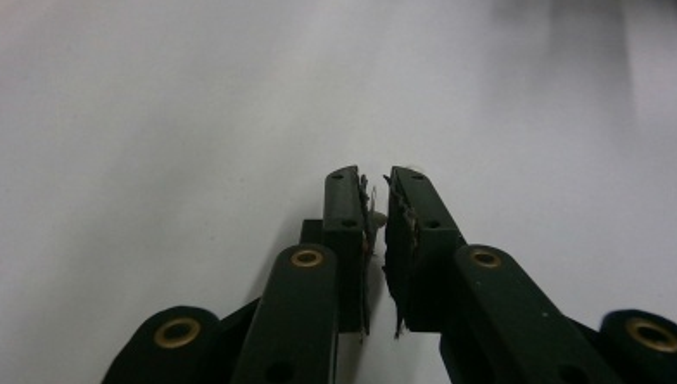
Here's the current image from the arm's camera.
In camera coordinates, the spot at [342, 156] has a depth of 13.1 cm.
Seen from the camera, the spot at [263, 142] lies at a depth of 12.9 cm.
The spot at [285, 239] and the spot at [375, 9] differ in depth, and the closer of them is the spot at [285, 239].
